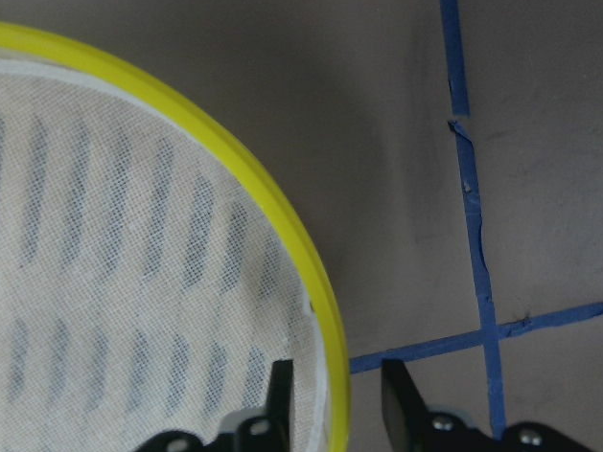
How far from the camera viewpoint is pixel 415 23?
24.2 cm

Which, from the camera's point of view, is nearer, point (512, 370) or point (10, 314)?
point (10, 314)

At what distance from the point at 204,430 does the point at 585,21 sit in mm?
292

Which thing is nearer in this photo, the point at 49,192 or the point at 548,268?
the point at 49,192

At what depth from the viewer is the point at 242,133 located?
24.0cm

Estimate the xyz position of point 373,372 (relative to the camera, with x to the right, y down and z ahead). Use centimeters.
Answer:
(4.3, 8.8, 26.7)

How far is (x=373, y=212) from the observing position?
0.834 ft

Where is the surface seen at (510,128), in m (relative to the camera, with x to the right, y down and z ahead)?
(0.120, -0.056, 0.256)

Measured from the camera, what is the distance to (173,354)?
175mm

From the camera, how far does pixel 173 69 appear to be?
0.762ft

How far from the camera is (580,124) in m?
0.26

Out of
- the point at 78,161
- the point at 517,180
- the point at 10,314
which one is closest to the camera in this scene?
the point at 78,161

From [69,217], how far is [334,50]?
0.515ft

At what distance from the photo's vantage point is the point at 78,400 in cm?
19.6

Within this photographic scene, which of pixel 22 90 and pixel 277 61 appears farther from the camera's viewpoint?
pixel 277 61

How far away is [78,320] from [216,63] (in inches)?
5.63

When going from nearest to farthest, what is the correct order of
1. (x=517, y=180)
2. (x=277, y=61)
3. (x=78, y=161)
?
(x=78, y=161) < (x=277, y=61) < (x=517, y=180)

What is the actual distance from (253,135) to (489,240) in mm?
151

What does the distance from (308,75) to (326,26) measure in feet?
0.09

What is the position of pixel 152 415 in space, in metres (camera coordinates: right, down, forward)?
(-0.065, 0.083, 0.195)

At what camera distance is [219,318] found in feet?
0.57

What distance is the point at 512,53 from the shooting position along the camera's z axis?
0.821ft

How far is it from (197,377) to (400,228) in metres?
0.14
